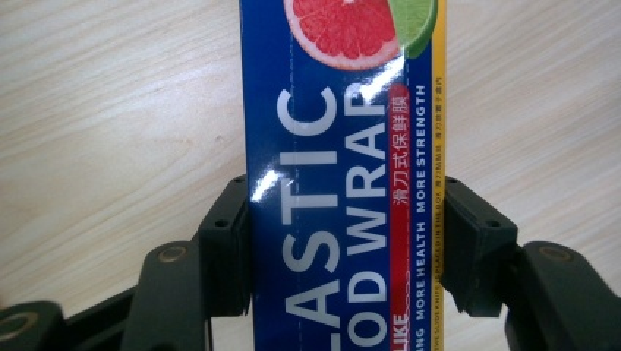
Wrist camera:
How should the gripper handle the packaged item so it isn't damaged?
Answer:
Grip it gently by its sides so the carton doesn't get crushed.
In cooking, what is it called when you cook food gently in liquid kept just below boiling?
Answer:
Simmering
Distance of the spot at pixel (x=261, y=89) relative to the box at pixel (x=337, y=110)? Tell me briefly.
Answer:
About 20 mm apart.
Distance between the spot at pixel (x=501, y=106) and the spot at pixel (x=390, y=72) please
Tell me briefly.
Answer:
~139 mm
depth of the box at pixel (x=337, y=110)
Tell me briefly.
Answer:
The depth is 80 mm.
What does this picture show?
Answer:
A black two-fingered gripper is positioned around a mostly blue printed carton above a light wood-grain surface.
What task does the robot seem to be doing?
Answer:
Grasping a carton of plastic wrap
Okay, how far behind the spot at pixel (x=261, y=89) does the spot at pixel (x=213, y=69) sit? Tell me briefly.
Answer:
Roughly 74 mm.
